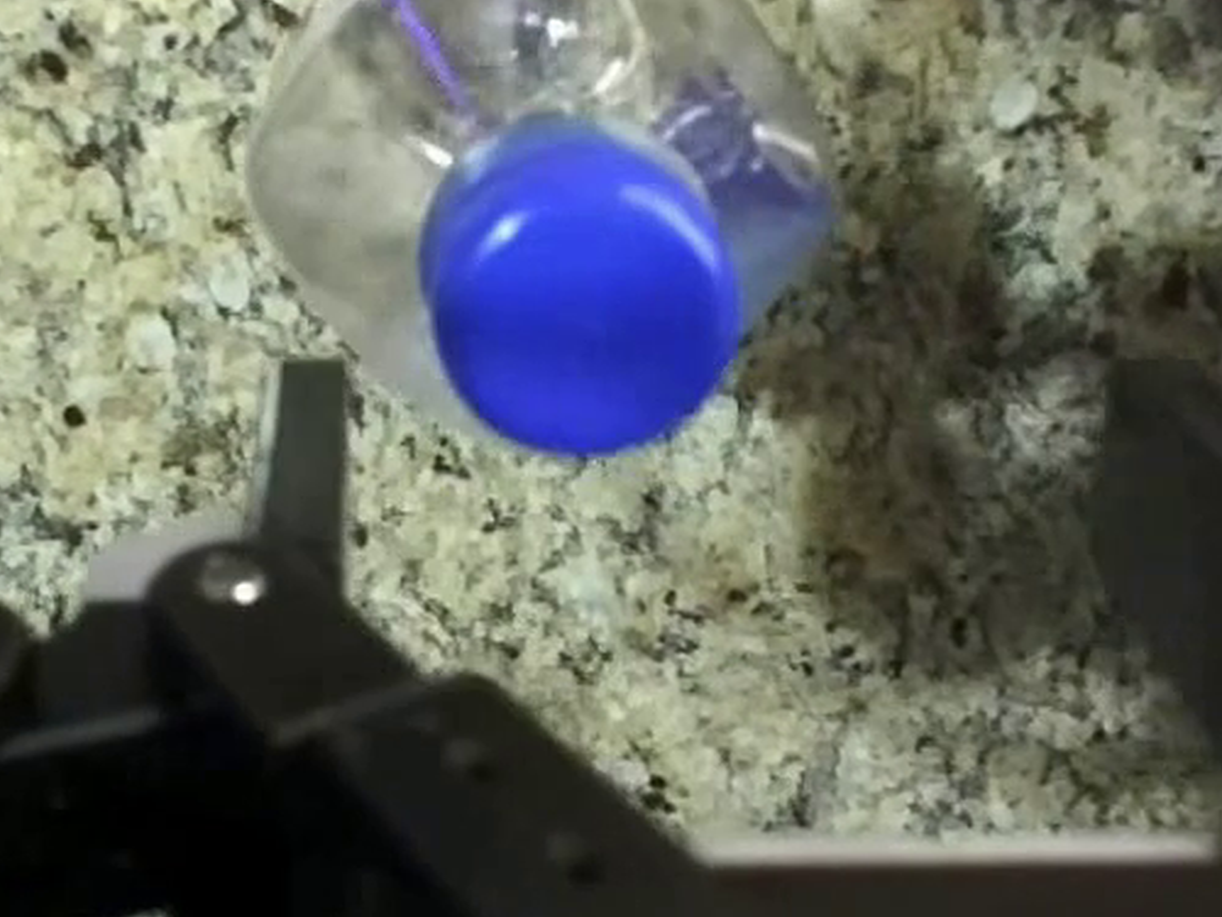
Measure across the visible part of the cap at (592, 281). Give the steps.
Physical span ~ 2.9 cm
Edge pixels: (432, 322), (728, 248)
Apparent span = sqrt((728 - 432)**2 + (322 - 248)**2) = 305 px
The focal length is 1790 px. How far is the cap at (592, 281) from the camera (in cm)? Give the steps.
Depth = focal length * physical span / apparent span = 1790 * 2.9 / 305 = 17.0 cm
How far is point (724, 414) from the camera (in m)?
0.37
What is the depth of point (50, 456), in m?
0.37
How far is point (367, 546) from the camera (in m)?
0.38
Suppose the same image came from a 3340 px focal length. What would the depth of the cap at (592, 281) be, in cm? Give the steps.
Depth = focal length * physical span / apparent span = 3340 * 2.9 / 305 = 31.8 cm
